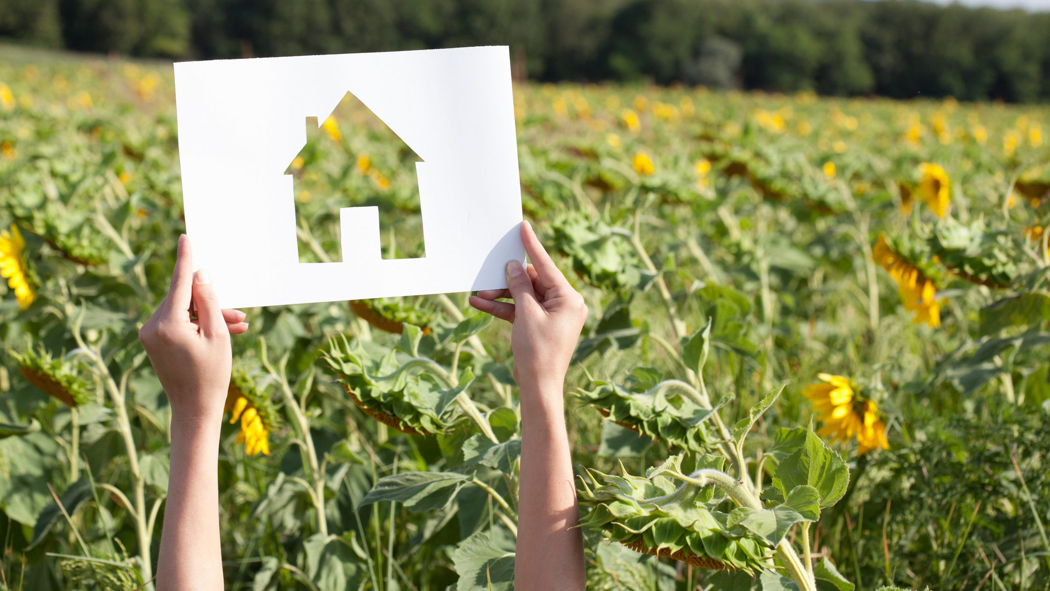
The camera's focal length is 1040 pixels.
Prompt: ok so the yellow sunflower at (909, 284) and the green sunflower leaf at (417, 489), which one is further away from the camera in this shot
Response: the yellow sunflower

